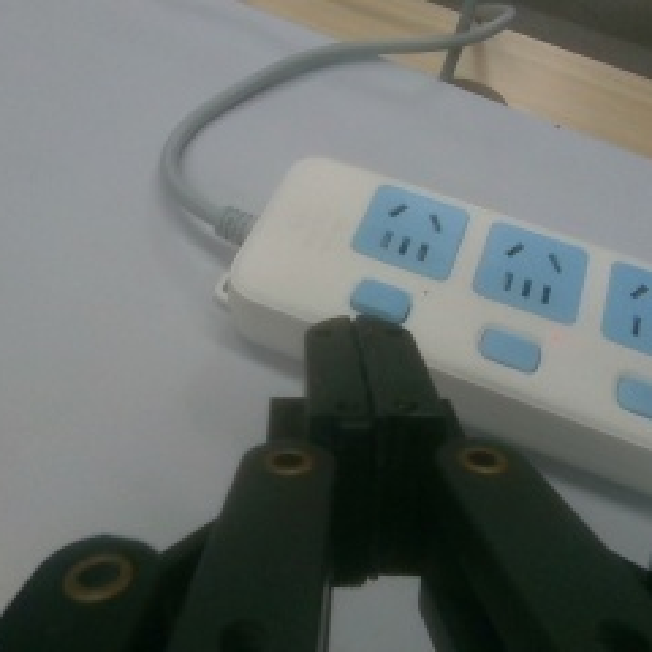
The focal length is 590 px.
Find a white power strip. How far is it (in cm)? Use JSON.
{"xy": [590, 349], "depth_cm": 18.1}
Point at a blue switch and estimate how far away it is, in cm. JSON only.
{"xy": [647, 400], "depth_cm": 17.3}
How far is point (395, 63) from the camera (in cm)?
30.3
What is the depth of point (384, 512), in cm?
8.2
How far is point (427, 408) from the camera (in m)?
0.082
